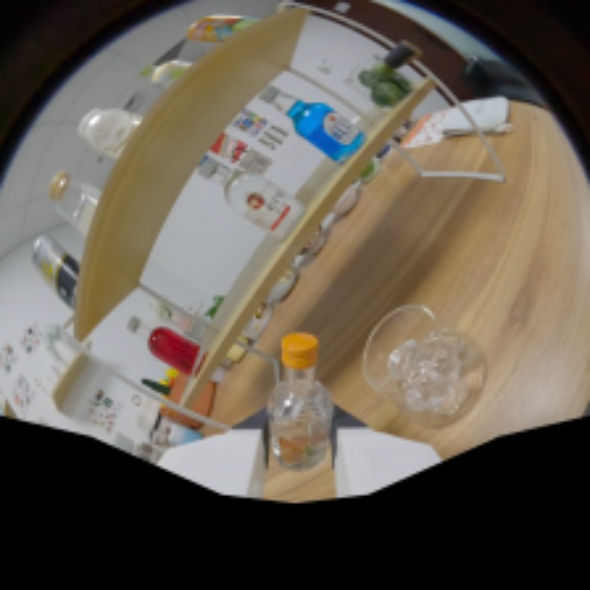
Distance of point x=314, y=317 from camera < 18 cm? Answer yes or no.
No
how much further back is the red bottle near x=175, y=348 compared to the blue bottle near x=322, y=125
~7.5 cm
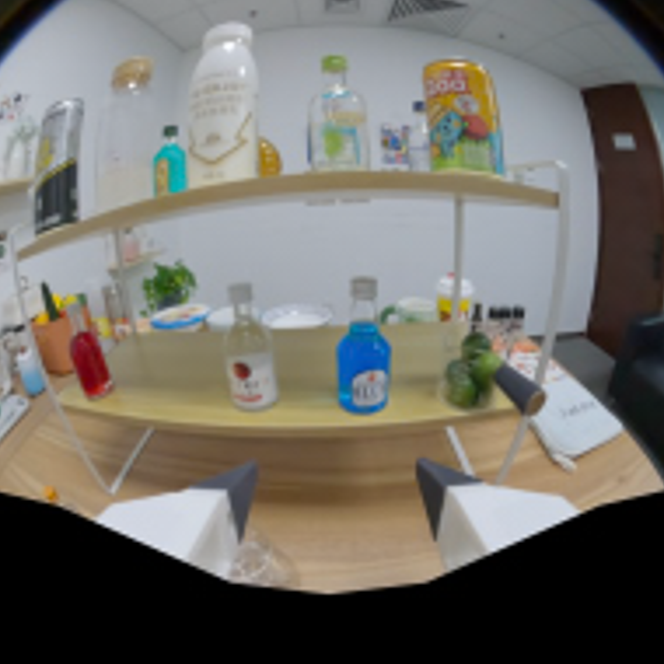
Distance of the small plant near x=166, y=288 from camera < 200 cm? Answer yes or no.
Yes
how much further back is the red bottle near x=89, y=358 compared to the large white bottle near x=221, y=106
~7.7 cm
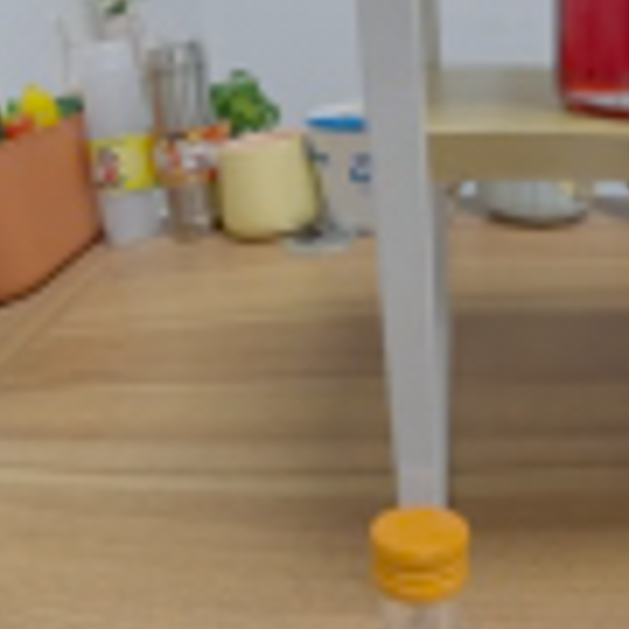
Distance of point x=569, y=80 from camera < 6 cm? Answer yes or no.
No
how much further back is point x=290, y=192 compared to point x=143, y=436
~23.3 cm
